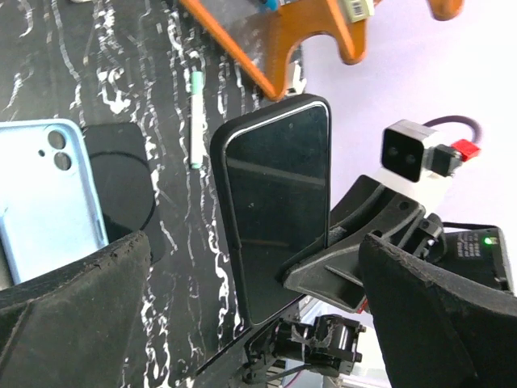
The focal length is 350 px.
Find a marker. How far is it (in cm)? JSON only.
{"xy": [197, 145], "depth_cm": 44.0}
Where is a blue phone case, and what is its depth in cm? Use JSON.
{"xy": [42, 196], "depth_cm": 27.1}
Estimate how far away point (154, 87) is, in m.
0.385
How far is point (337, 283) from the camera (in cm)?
26.2
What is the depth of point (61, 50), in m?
0.291
